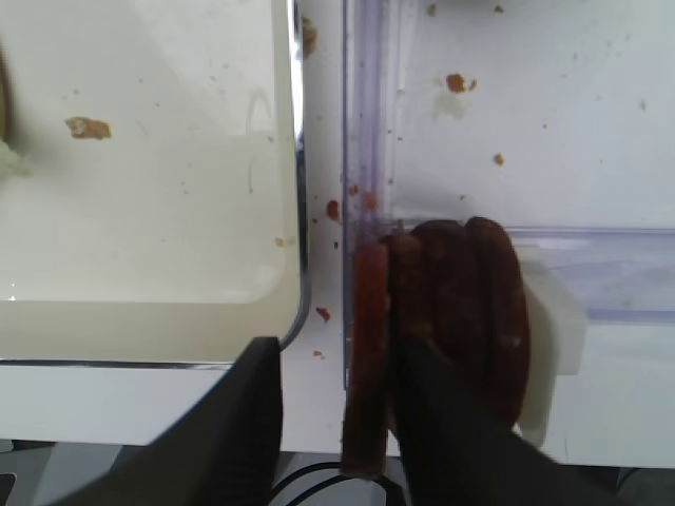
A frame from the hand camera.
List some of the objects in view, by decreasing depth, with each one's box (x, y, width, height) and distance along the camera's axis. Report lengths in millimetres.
- brown food crumb: [326, 200, 15, 22]; 172 mm
- brown food crumb: [364, 192, 14, 19]; 170 mm
- brown food crumb: [65, 117, 47, 23]; 163 mm
- clear plastic container: [344, 0, 331, 323]; 158 mm
- brown food crumb: [446, 74, 20, 19]; 155 mm
- brown food crumb: [303, 17, 16, 42]; 152 mm

